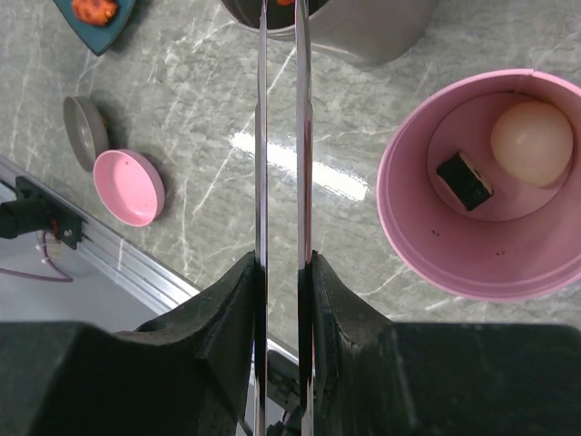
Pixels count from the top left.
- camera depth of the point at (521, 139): 24 cm
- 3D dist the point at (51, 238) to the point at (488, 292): 78 cm
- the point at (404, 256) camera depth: 19 cm
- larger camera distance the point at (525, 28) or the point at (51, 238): the point at (51, 238)
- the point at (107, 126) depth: 53 cm
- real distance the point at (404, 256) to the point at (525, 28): 21 cm
